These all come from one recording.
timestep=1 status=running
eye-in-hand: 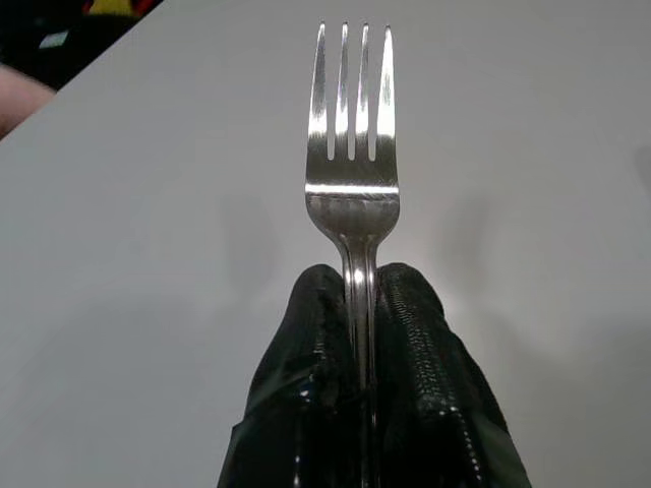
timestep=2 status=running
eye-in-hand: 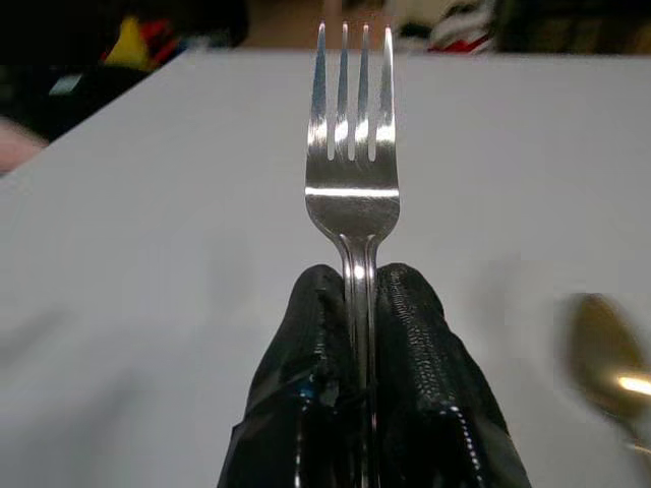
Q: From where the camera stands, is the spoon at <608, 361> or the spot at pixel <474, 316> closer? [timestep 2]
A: The spoon at <608, 361>.
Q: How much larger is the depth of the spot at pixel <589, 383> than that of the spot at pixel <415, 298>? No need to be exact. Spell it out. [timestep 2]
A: Eleven centimetres.
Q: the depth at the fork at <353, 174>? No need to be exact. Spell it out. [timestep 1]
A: Twelve centimetres.
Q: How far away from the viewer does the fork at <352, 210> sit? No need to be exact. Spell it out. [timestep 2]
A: Eleven centimetres.
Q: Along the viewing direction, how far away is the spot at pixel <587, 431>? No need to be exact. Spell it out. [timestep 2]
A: Seventeen centimetres.
